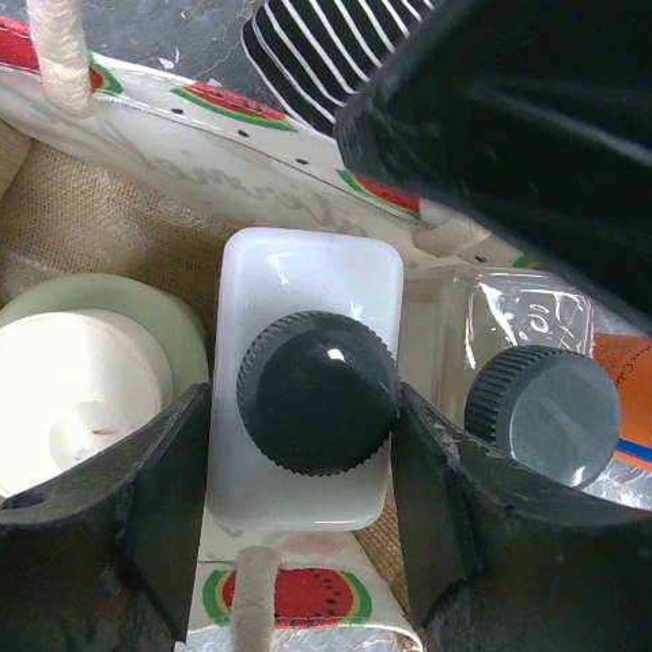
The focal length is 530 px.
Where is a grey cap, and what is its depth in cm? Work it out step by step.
Pixel: (542, 414)
Opposite edges: (478, 372), (617, 442)
Span in the image = √((617 - 478)² + (442 - 372)²) = 156 px
Physical span ≈ 3.5 cm
Distance from the camera = focal length × physical span / span in the image = 530 × 3.5 / 156 = 11.9 cm
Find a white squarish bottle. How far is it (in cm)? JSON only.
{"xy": [307, 279], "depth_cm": 12.2}
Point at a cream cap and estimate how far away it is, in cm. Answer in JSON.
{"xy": [56, 394], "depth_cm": 12.4}
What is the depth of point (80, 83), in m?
0.137
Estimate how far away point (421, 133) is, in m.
0.086
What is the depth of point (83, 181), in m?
0.265
